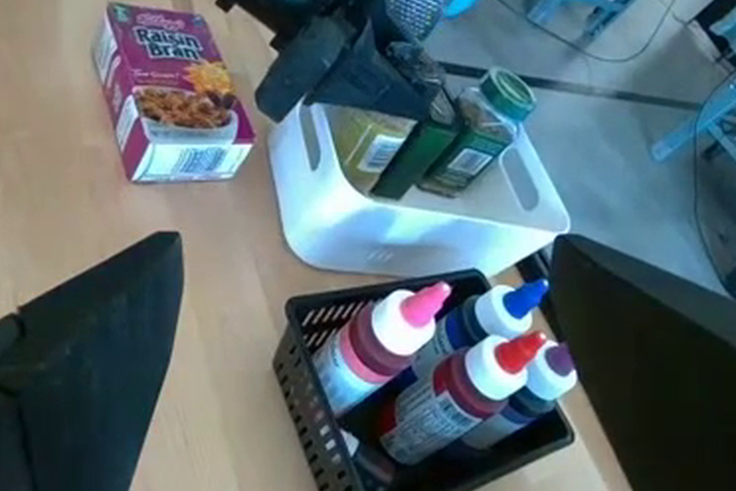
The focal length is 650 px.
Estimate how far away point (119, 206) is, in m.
0.379
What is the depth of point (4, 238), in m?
0.332
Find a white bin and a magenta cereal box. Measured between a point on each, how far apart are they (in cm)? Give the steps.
White bin: at (428, 234), depth ≈ 40.4 cm
Magenta cereal box: at (183, 125), depth ≈ 39.3 cm
Difference in the image plane ≈ 16.6 cm
Depth difference = 40.4 − 39.3 = 1.1 cm
Straight-line distance = √(difference in the image plane² + depth difference²) = √(16.6² + 1.1²) = 16.6 cm
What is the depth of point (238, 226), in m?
0.413
